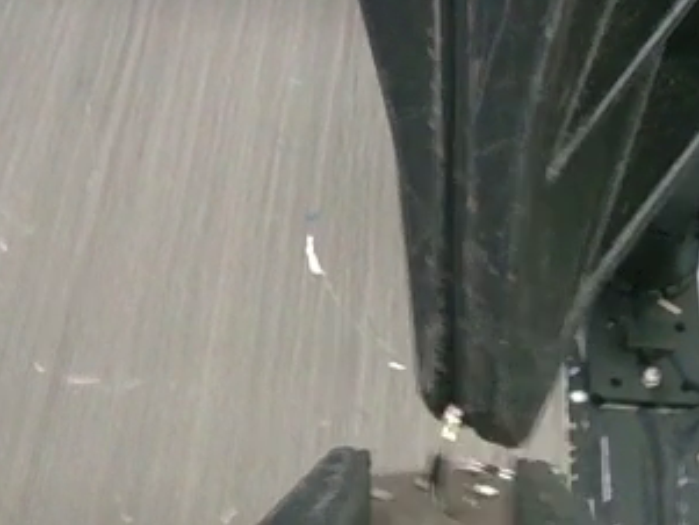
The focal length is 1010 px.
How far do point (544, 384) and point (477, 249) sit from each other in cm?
2.5

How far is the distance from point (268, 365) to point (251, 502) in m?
0.08

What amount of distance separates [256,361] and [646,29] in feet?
1.46

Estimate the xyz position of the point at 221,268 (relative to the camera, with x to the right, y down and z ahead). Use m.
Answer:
(-0.073, 0.005, 0.603)

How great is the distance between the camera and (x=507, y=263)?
0.420 ft

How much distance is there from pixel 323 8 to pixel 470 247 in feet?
2.08

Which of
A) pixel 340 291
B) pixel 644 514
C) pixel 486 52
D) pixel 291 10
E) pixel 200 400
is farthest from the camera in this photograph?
pixel 291 10

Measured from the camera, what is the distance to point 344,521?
0.12 m

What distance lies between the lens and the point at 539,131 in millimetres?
127

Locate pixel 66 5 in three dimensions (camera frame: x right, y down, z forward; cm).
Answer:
(-19.2, -17.5, 73.1)

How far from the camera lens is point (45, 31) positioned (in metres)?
0.72

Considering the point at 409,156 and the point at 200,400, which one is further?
the point at 200,400

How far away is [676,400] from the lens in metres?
0.54

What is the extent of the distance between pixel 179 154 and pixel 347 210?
0.371 feet

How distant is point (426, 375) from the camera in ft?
0.45

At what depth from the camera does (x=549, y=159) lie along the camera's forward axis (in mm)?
131

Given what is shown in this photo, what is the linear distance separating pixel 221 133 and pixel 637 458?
33.1cm

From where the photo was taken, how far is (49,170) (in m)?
0.64

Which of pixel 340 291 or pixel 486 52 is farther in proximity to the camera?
pixel 340 291

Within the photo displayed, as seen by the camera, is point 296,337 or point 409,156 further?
point 296,337

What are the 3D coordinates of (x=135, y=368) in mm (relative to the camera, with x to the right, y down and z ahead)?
(-115, 59, 562)

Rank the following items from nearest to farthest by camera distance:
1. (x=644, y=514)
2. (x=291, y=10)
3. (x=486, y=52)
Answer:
(x=486, y=52) < (x=644, y=514) < (x=291, y=10)

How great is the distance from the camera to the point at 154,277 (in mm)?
598
